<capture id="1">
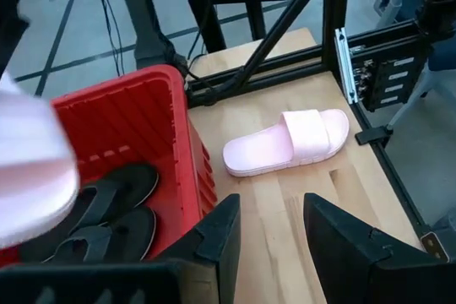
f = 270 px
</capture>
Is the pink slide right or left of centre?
Right
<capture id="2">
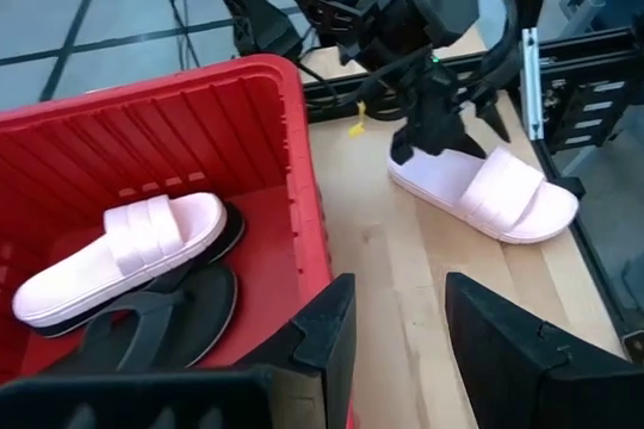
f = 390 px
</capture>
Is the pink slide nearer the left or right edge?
Left
